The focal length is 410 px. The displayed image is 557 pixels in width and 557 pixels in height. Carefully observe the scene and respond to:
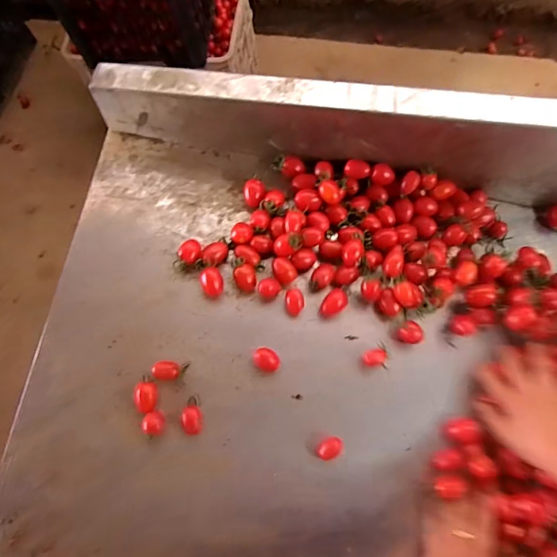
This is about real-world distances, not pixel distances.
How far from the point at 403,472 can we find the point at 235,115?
500mm

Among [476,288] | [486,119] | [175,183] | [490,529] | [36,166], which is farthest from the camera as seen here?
[36,166]

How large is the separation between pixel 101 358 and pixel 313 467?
29.5cm

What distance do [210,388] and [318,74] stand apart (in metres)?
1.233

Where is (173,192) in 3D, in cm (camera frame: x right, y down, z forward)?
(-14.6, -11.9, 59.5)

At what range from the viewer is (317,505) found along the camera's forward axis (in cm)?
47.5

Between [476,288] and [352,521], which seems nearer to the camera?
[352,521]

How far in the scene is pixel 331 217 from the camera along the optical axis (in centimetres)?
57.3

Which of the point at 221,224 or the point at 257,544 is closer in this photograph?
the point at 257,544

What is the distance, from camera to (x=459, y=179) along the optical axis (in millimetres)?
586

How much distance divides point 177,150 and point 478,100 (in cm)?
40.3

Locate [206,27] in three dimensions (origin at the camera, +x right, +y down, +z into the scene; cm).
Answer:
(-19.2, -67.8, 117.1)

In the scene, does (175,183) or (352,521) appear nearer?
(352,521)

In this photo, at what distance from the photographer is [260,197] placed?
22.80 inches

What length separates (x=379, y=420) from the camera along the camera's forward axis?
20.31 inches

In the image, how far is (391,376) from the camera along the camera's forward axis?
0.532 meters

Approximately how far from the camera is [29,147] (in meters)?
1.373

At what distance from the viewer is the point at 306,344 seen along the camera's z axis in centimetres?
54.1

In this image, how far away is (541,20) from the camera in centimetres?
148.9

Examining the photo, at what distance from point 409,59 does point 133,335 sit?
1311 mm

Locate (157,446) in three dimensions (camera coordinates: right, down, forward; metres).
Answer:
(-0.144, 0.202, 0.488)

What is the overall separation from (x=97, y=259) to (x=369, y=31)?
5.095 ft

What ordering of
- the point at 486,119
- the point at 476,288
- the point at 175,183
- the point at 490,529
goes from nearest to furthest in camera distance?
1. the point at 490,529
2. the point at 486,119
3. the point at 476,288
4. the point at 175,183
